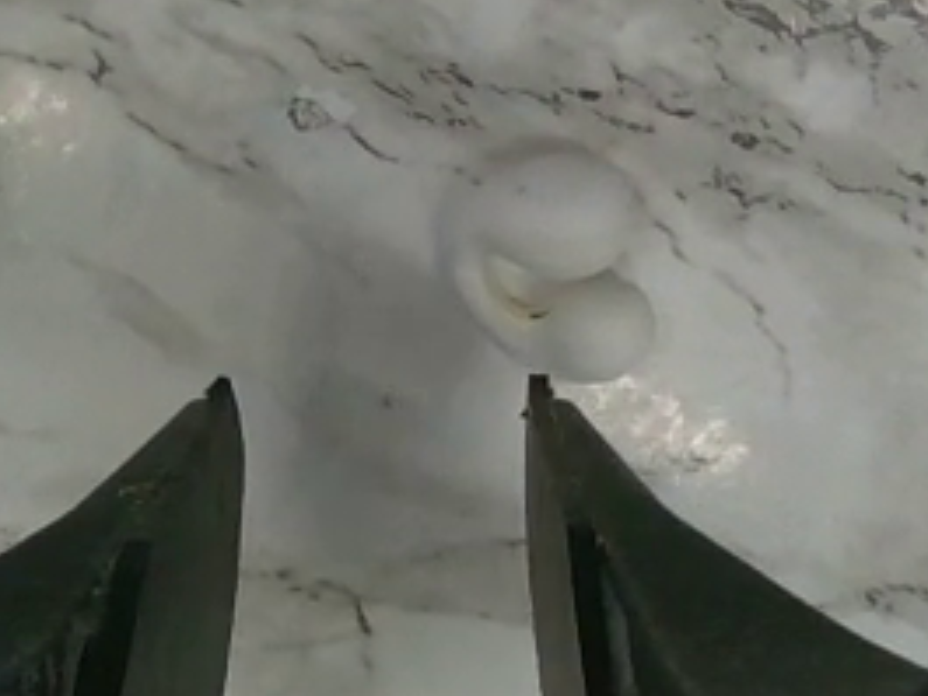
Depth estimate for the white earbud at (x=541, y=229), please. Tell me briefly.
The depth of the white earbud at (x=541, y=229) is 0.166 m.
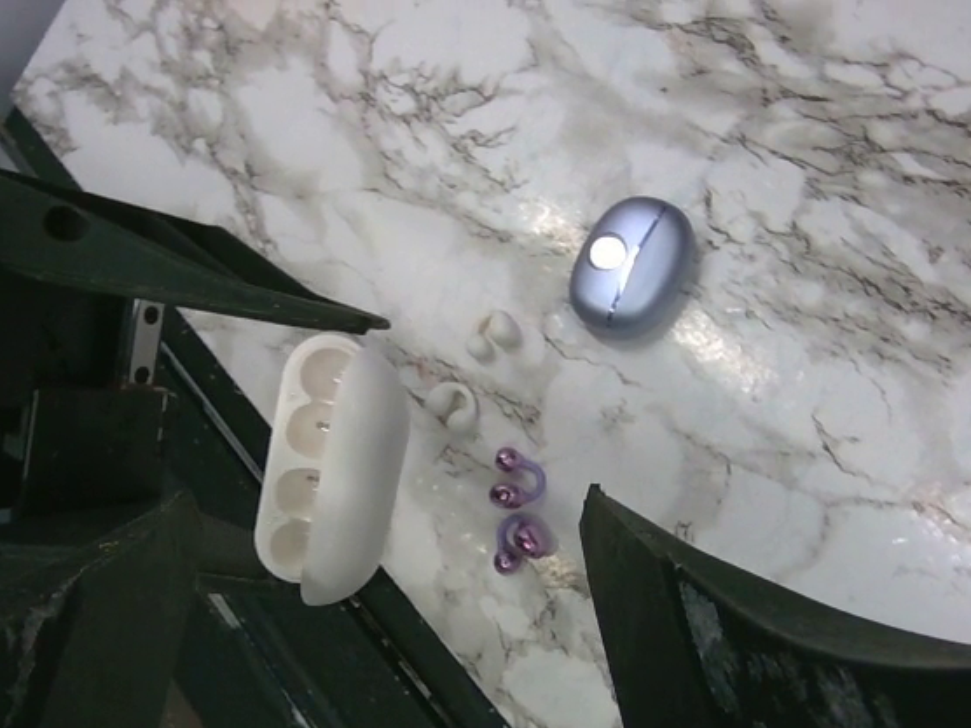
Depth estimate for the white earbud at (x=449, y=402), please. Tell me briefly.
The depth of the white earbud at (x=449, y=402) is 0.359 m.
